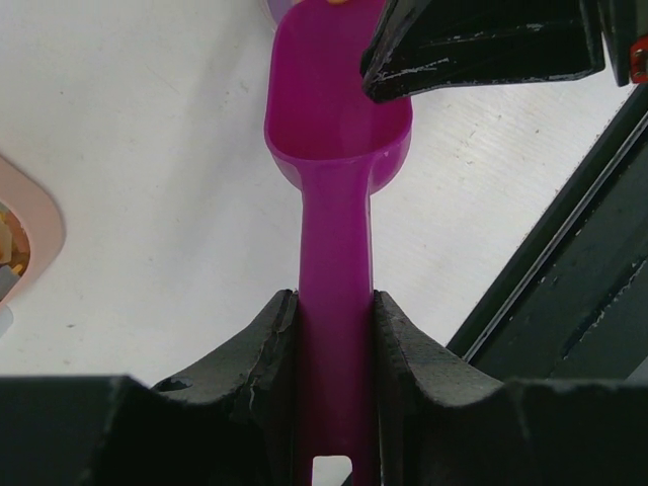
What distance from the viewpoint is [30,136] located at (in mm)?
297

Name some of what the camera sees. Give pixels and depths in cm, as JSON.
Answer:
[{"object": "pink tray", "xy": [45, 218], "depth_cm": 29.3}, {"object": "magenta scoop", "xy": [338, 111], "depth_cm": 17.6}]

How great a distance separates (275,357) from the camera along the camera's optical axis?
8.9 cm

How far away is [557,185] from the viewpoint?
310 millimetres

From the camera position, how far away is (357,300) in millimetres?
127

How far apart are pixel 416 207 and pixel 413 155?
37 mm

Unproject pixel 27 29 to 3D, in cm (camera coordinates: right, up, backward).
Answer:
(-18.1, 13.0, -27.6)

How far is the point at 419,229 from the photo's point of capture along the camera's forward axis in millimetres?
322

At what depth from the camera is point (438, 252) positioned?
32.8 centimetres

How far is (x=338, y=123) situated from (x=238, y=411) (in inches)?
5.34

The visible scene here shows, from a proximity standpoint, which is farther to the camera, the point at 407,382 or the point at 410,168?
the point at 410,168

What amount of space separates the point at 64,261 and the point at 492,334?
338mm

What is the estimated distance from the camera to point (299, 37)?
19.8 centimetres

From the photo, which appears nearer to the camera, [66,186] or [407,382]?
[407,382]

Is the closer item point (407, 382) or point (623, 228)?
point (407, 382)

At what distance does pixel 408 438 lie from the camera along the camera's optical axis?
0.063 m

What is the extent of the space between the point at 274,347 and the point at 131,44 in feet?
0.851

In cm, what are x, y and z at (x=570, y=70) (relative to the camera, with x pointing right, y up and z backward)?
(8.0, 5.6, -13.8)
